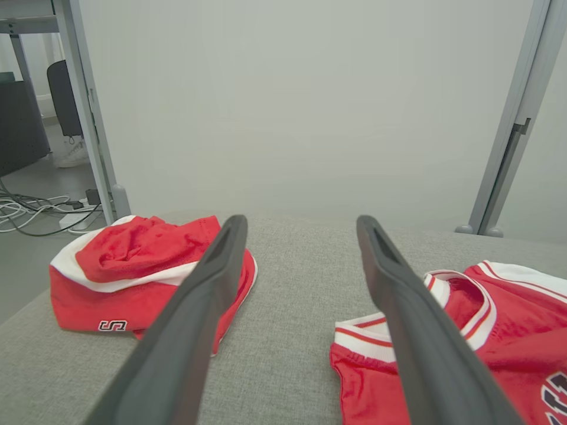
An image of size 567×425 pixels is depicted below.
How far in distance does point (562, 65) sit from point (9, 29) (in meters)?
2.13

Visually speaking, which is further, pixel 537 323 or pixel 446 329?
pixel 537 323

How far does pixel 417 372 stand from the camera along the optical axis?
0.06 m

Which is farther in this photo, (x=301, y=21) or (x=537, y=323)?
(x=301, y=21)

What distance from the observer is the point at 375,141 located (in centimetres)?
64.3

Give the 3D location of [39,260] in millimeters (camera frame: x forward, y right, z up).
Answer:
(1052, -843, -166)

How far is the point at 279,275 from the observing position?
315mm

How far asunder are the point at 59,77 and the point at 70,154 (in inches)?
19.62

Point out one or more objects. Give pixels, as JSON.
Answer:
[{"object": "jersey", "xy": [523, 330]}]

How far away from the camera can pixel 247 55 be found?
63.6 cm

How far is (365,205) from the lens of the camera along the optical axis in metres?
0.71

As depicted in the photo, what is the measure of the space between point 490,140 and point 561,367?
556 millimetres

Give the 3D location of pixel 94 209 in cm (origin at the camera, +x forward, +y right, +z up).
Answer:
(132.2, -82.3, 1.4)

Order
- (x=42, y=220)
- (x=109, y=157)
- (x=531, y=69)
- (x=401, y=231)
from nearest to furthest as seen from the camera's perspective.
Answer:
(x=401, y=231)
(x=531, y=69)
(x=109, y=157)
(x=42, y=220)

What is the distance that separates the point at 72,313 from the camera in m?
0.27

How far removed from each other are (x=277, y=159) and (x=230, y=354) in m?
0.55

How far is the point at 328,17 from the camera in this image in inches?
22.15

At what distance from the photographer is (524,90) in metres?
0.52
